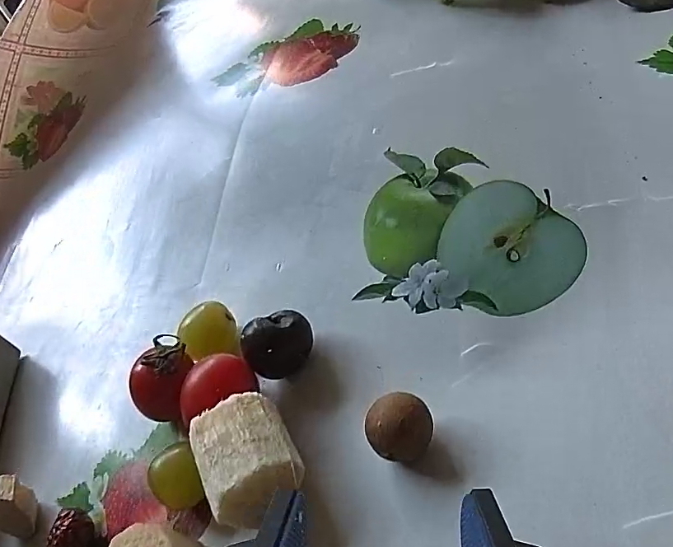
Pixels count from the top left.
### what depth is the spot at column 588, row 189 at
A rough figure will do. Use a full sentence.
The estimated depth of the spot at column 588, row 189 from the camera is 19 cm.

### What's the distance from my viewpoint to the spot at column 605, row 90? A rough figure will do. Use a full sentence.
The camera is separated from the spot at column 605, row 90 by 21 cm.

### Find the depth of the brown round fruit. A rough figure will do. Use a full sentence. It may not be in the frame, in which case answer absent.
The distance between the lens and the brown round fruit is 15 cm.

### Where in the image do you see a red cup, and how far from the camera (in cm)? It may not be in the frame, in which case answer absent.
absent

